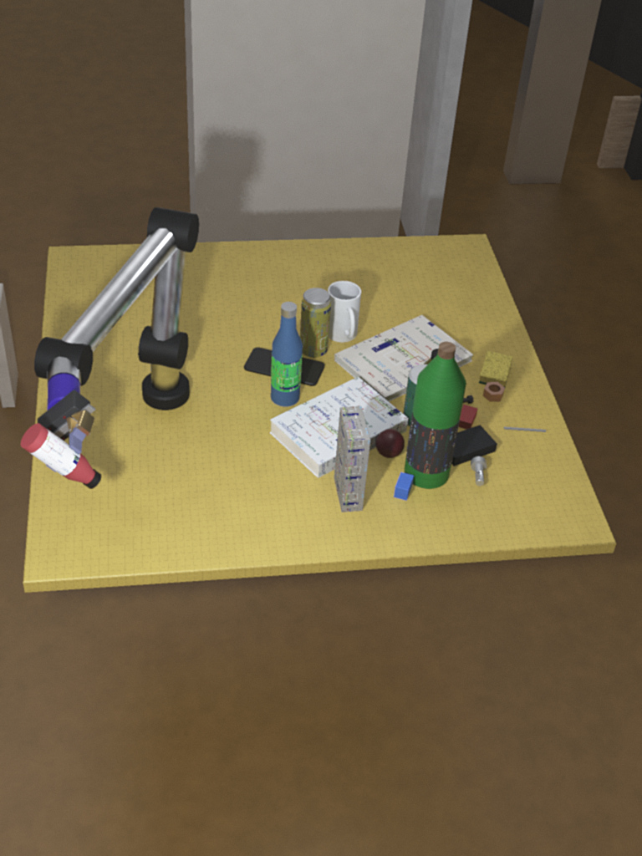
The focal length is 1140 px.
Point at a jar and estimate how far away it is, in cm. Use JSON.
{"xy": [315, 322], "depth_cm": 235.6}
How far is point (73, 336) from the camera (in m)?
1.98
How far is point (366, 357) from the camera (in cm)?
241.1
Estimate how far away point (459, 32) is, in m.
3.53
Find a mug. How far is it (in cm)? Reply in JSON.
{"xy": [343, 311], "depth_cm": 241.6}
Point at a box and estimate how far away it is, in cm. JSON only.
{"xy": [472, 445], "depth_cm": 222.1}
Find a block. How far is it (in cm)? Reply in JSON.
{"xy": [467, 416], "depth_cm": 228.8}
